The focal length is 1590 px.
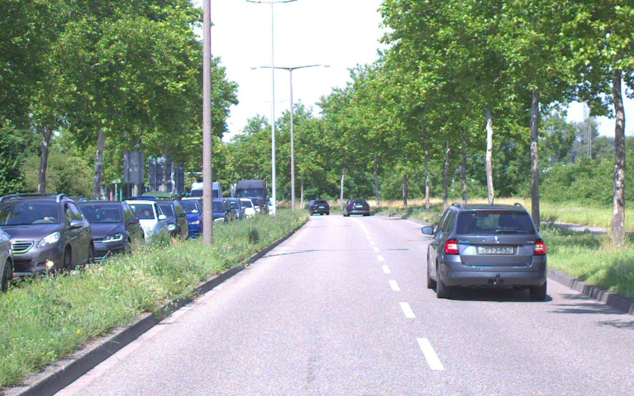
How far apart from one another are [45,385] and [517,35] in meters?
35.8

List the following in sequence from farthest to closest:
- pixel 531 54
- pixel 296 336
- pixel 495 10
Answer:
pixel 495 10 → pixel 531 54 → pixel 296 336

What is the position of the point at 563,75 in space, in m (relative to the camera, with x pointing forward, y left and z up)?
(46.55, -7.19, 3.56)

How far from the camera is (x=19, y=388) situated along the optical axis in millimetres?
10773

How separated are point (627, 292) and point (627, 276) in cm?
161

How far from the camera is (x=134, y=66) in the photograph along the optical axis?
6877 cm

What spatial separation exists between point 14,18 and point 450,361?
35.6 meters

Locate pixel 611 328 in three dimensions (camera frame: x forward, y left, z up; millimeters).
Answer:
(18423, -3416, -1501)

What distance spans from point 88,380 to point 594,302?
1198 centimetres

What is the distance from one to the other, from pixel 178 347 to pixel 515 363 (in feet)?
10.4

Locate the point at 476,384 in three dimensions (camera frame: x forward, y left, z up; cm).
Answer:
(1265, -127, -147)

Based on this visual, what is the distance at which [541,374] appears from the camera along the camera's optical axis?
13.4 metres

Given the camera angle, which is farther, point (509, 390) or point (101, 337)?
point (101, 337)

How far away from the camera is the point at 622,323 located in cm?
1953

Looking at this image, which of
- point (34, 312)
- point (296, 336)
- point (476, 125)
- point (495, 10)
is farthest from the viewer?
point (476, 125)

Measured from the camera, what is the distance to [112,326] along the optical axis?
48.6 feet

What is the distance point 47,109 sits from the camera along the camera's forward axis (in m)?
60.3

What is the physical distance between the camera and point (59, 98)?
60.6m

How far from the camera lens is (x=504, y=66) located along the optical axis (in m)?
53.2

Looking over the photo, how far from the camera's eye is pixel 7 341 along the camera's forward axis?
12.0m

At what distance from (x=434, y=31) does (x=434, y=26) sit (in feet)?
0.64

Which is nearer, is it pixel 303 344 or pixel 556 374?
pixel 556 374

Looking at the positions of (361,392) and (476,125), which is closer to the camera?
(361,392)
